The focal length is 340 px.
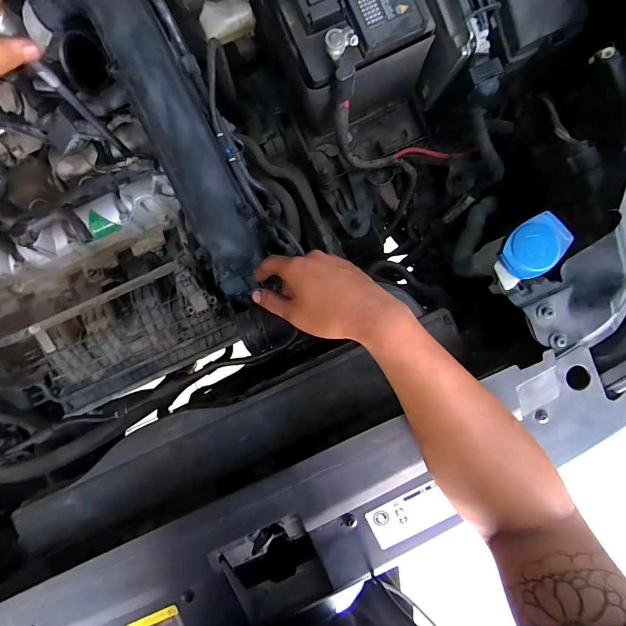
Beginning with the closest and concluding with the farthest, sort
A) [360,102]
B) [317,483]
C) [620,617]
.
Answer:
[620,617]
[317,483]
[360,102]

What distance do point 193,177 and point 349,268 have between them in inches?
9.10

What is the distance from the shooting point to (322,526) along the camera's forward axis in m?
0.39

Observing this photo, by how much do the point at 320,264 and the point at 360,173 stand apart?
13.01 inches

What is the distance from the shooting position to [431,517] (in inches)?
14.65

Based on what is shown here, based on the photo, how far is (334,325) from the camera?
0.31m

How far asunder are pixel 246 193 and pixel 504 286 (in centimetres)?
34.0

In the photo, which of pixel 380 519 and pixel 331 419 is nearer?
pixel 380 519

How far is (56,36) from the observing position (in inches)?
16.81

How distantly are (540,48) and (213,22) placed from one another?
1.456 ft

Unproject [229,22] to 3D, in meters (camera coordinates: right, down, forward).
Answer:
(-0.116, -0.406, 0.455)

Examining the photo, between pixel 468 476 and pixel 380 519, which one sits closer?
pixel 468 476

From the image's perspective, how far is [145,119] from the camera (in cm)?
40.7

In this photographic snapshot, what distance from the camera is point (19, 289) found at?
52.7 cm

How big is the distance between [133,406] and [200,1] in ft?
1.91

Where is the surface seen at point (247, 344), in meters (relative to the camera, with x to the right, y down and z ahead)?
(-0.094, 0.045, 0.487)

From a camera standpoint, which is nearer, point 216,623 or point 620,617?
point 620,617

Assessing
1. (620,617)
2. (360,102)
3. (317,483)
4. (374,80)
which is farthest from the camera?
(360,102)

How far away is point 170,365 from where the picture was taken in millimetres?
559

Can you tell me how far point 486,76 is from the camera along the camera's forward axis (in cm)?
43.0

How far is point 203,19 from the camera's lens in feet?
1.51

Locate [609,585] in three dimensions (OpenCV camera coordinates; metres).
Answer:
(0.214, 0.196, 0.250)

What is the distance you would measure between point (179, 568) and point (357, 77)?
2.055 ft
